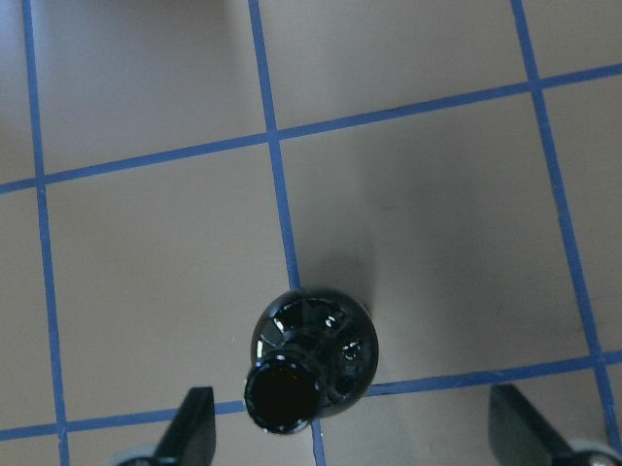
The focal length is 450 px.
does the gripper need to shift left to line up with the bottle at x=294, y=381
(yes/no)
Yes
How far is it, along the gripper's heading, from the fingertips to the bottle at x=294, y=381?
1.8 centimetres
